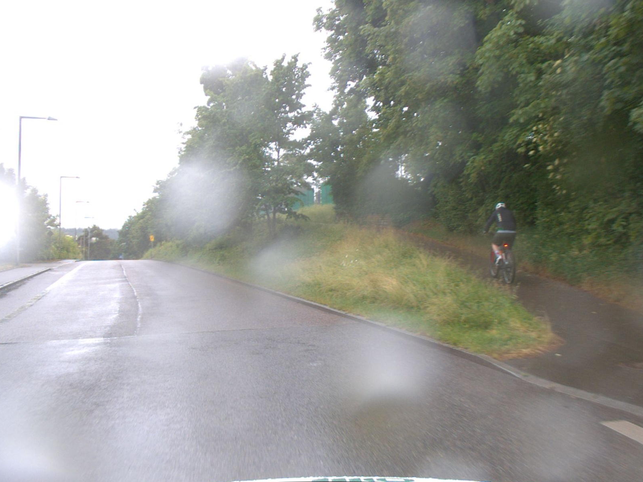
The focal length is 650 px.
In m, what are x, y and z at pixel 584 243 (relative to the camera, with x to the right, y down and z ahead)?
(5.92, 0.05, 14.51)

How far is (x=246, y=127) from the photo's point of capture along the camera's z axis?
1315 inches

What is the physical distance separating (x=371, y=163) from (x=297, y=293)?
1435 centimetres

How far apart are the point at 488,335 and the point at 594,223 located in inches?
293

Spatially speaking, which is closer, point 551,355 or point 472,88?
point 551,355

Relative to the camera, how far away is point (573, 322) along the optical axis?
9.39 m

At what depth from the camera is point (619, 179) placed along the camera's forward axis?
40.5 feet

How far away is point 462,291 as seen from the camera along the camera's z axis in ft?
33.5

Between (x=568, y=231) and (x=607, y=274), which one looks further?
(x=568, y=231)

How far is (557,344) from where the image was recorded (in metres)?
8.24

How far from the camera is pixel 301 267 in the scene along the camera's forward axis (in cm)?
1746

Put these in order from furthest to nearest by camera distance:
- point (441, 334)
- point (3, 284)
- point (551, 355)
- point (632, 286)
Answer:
1. point (3, 284)
2. point (632, 286)
3. point (441, 334)
4. point (551, 355)

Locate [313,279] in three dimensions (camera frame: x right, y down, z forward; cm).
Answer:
(-21, 98, 1718)

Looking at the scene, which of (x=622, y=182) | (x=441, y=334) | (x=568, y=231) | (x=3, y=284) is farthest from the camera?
(x=3, y=284)

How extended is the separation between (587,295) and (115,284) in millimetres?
15325

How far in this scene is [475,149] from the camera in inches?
795

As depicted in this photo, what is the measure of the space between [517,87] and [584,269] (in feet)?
14.6

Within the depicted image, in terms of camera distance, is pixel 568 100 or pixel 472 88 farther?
pixel 472 88

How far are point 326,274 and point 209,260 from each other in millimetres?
21934

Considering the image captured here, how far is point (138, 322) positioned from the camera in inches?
463

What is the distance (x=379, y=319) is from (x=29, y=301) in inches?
369

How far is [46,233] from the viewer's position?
59.1 meters

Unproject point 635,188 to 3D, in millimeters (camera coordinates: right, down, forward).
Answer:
(5912, -930, 12135)
